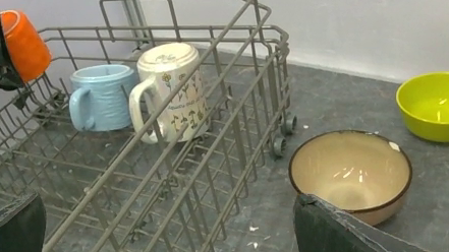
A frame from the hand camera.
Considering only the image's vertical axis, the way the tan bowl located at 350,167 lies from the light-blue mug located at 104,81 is down.
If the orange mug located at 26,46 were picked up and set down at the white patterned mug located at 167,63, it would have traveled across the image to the right.
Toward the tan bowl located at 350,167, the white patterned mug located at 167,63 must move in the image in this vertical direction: down.
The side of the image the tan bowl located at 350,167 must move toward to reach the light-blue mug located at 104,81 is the left.
